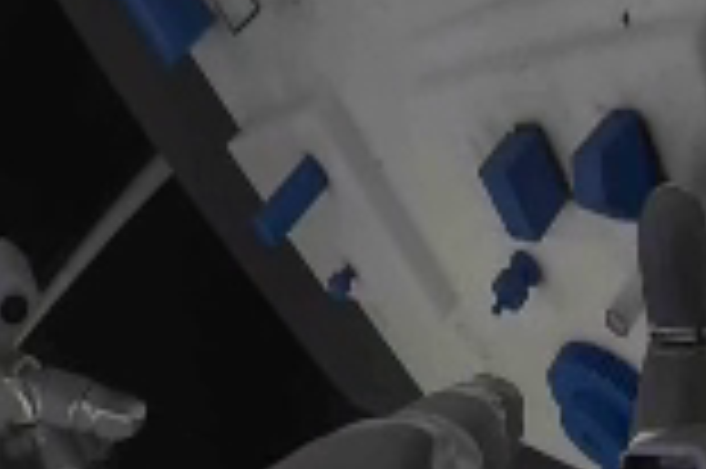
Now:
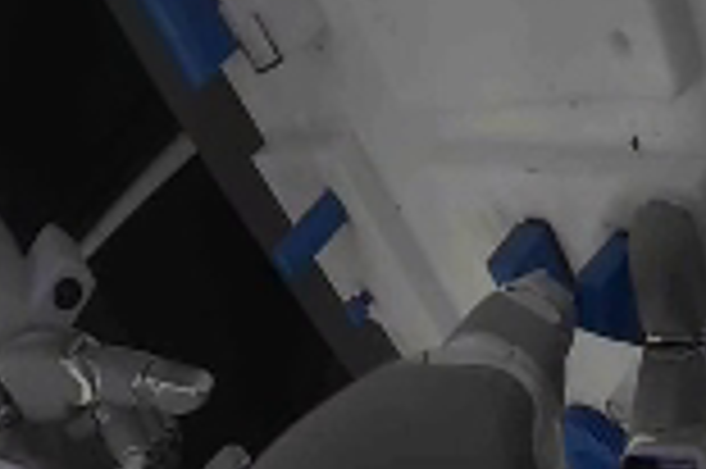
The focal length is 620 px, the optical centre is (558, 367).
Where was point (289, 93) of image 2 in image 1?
[264, 61]
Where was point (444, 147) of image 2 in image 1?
[427, 77]
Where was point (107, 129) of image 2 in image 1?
[74, 161]
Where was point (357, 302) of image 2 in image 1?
[338, 281]
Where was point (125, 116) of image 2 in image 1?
[92, 146]
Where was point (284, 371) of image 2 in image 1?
[264, 393]
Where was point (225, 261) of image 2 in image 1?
[199, 287]
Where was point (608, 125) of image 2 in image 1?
[596, 4]
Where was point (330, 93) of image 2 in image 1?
[307, 50]
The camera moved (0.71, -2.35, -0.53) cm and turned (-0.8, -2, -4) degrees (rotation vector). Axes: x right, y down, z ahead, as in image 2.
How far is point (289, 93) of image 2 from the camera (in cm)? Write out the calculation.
In image 1: (264, 61)
Lens distortion: too large to triangulate
Depth by eye ≈ 27.1 cm
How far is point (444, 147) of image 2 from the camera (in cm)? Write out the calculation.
In image 1: (427, 77)
Lens distortion: too large to triangulate
Depth by eye ≈ 19.8 cm
